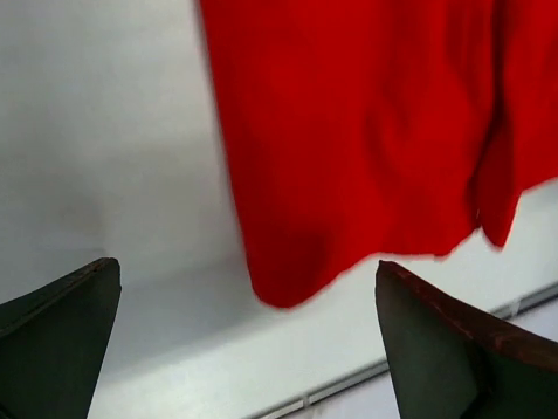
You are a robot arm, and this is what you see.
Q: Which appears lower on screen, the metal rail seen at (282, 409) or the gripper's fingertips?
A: The metal rail seen at (282, 409) is lower in the picture.
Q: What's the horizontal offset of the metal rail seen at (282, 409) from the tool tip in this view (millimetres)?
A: The horizontal offset in the image from the tool tip to the metal rail seen at (282, 409) is 17mm to the right.
